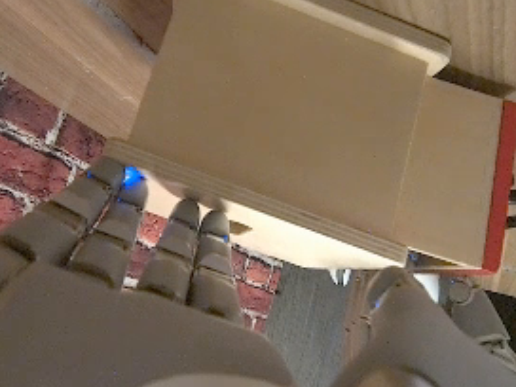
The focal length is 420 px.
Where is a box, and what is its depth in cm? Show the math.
Location: (294, 128)
Edges: (153, 68), (504, 200)
Apparent size = sqrt((504 - 153)^2 + (200 - 68)^2) = 375 px
Actual size ≈ 19.2 cm
Distance from the camera = focal length * actual size / apparent size = 420 * 19.2 / 375 = 21.5 cm
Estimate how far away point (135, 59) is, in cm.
35.4
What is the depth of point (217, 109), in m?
0.20
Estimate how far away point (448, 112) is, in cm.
22.9
